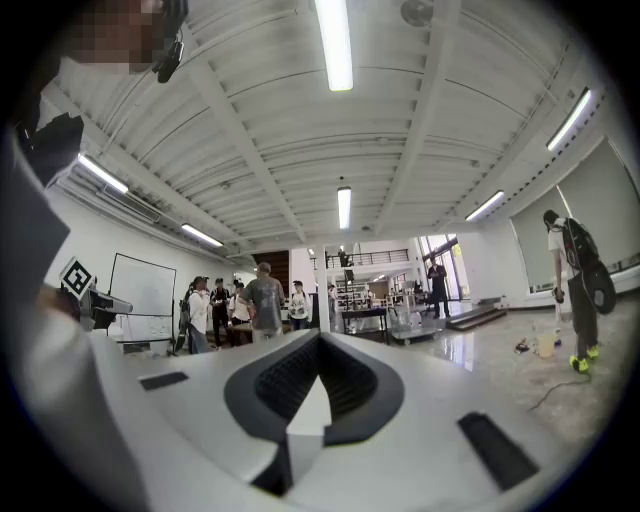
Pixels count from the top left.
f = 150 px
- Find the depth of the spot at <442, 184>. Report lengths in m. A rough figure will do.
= 2.1
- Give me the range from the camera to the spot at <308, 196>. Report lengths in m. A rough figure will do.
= 2.5
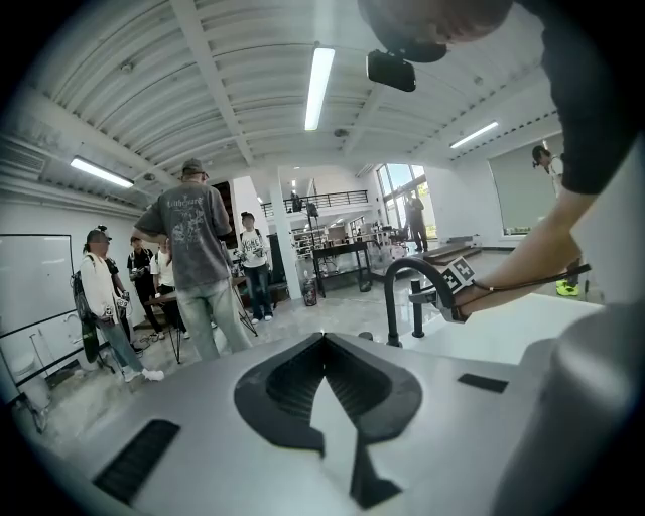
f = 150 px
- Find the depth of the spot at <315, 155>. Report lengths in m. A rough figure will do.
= 2.8
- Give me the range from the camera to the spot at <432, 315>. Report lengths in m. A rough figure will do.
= 1.4
